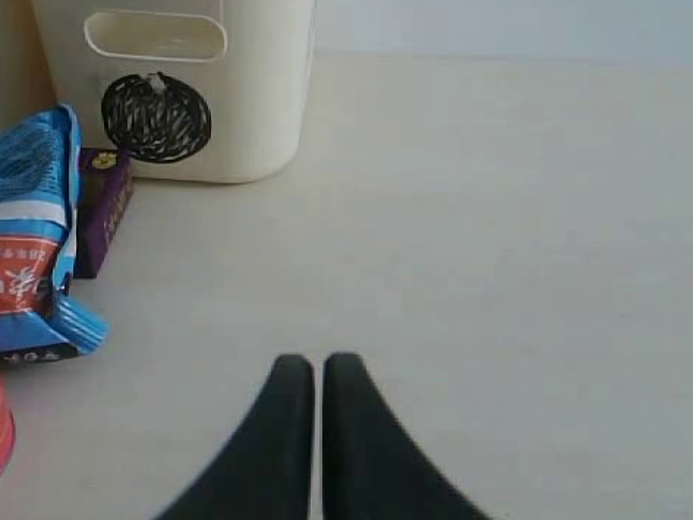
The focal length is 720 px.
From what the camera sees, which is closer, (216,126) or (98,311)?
(98,311)

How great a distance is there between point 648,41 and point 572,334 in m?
0.380

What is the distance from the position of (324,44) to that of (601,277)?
0.347m

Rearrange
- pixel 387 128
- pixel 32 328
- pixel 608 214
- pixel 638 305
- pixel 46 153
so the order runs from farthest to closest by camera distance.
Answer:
pixel 387 128 → pixel 608 214 → pixel 638 305 → pixel 46 153 → pixel 32 328

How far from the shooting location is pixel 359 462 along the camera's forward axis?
85 mm

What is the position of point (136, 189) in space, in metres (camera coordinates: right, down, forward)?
(-0.135, -0.045, 0.462)

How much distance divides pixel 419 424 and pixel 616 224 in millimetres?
209

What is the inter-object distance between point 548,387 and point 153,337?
19.4cm

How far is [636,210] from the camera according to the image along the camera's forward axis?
47.3 centimetres

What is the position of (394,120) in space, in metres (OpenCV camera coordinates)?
(0.037, -0.107, 0.551)

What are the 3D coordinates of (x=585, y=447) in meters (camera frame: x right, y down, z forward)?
(0.104, 0.081, 0.327)

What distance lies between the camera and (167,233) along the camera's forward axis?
0.429 metres

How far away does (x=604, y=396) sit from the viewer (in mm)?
350

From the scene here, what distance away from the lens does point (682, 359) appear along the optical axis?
1.220 feet

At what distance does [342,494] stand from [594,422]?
284 millimetres

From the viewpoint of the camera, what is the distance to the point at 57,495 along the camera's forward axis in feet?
0.966

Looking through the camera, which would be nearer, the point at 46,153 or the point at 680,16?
the point at 46,153

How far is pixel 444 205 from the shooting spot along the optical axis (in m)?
0.466

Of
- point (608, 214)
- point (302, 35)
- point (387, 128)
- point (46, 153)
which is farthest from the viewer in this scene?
point (387, 128)

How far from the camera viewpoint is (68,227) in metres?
0.324

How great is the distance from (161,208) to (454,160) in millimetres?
206

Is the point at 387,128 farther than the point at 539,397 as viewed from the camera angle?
Yes

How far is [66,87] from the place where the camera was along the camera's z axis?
1.396 ft
